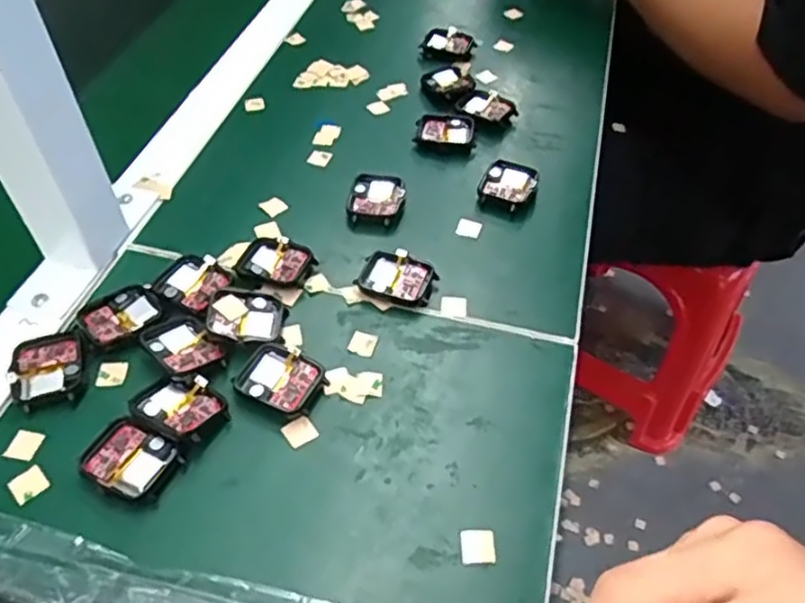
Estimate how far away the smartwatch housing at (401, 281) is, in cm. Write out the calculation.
Endpoints: (366, 262), (432, 293)
True span ≈ 4.6 cm
Span in the image = sqrt((432 - 366)^2 + (293 - 262)^2) = 73 px
Focal length ≈ 660 px
Depth = focal length * true span / span in the image = 660 * 4.6 / 73 = 41.6 cm
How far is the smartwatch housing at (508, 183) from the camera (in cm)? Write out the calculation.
Endpoints: (481, 179), (536, 196)
True span ≈ 4.2 cm
Span in the image = sqrt((536 - 481)^2 + (196 - 179)^2) = 58 px
Depth = focal length * true span / span in the image = 660 * 4.2 / 58 = 47.8 cm
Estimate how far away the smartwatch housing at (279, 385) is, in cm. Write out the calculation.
Endpoints: (249, 358), (315, 397)
True span ≈ 4.2 cm
Span in the image = sqrt((315 - 249)^2 + (397 - 358)^2) = 77 px
Depth = focal length * true span / span in the image = 660 * 4.2 / 77 = 36.0 cm
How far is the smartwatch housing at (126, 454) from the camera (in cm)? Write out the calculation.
Endpoints: (96, 438), (165, 485)
True span ≈ 4.2 cm
Span in the image = sqrt((165 - 96)^2 + (485 - 438)^2) = 83 px
Depth = focal length * true span / span in the image = 660 * 4.2 / 83 = 33.4 cm
